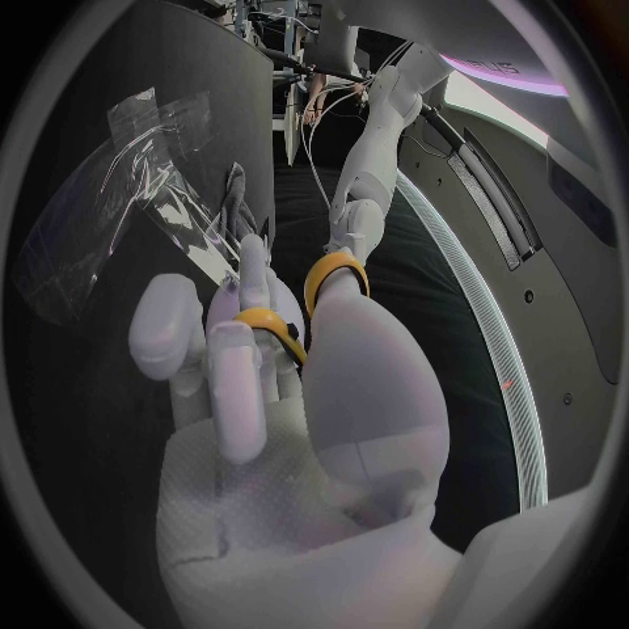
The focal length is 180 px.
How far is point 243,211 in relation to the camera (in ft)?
1.07

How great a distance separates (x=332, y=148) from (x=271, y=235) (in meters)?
2.33

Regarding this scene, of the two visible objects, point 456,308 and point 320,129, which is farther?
point 320,129

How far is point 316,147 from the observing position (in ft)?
7.26

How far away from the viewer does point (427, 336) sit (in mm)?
1005

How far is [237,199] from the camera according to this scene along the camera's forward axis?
27.2 cm

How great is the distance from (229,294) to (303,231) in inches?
51.87

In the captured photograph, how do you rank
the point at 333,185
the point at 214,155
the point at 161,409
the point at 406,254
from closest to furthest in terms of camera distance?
the point at 161,409 < the point at 214,155 < the point at 406,254 < the point at 333,185

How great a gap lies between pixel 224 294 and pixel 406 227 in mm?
2003

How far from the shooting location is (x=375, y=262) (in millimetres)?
1295

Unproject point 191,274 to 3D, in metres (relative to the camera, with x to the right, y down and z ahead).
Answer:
(-0.163, -0.044, 0.211)

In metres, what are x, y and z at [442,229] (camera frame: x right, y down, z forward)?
(1.389, -0.702, 1.463)

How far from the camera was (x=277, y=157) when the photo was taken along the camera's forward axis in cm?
226.6

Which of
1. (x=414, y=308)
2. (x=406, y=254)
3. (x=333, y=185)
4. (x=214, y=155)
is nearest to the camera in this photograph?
(x=214, y=155)

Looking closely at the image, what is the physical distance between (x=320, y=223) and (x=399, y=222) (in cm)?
92.3

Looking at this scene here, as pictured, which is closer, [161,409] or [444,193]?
[161,409]

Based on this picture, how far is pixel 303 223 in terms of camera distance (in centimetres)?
146.9

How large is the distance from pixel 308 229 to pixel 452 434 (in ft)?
5.04

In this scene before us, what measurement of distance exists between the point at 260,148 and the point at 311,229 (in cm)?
103.1

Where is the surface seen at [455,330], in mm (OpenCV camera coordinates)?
(1076, 102, 1040)

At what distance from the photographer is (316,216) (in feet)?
5.06

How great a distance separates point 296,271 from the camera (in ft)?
3.81

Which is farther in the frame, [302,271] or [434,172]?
[434,172]
